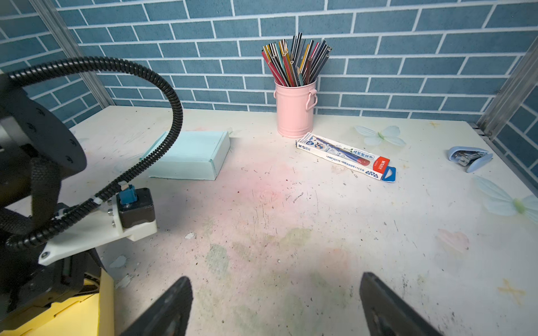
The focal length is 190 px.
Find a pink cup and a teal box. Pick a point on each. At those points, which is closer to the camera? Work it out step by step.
Pink cup: at (296, 99), depth ≈ 40.9 cm
Teal box: at (193, 160), depth ≈ 36.6 cm
Comparison: 36.6 < 40.9
Answer: teal box
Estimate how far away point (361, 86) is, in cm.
50.2
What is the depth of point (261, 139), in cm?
47.5
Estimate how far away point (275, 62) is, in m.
0.352
